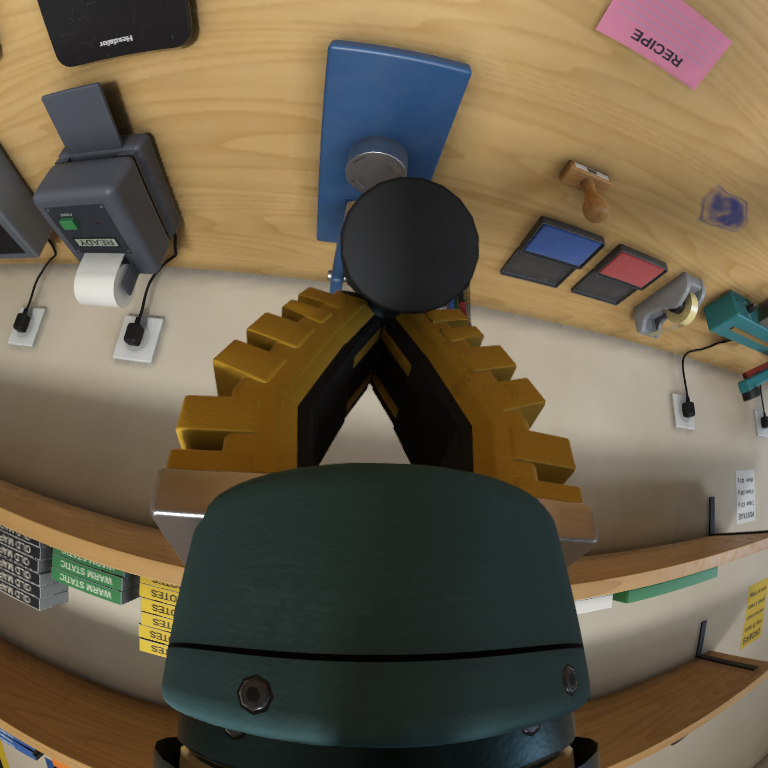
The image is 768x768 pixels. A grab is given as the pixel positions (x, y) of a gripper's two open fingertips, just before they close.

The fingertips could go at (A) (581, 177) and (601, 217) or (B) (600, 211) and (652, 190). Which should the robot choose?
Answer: A

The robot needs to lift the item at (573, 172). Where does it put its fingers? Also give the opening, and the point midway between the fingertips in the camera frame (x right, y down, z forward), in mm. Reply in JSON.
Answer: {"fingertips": [[565, 209], [619, 188]], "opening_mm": 71, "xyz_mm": [233, -207, 354]}

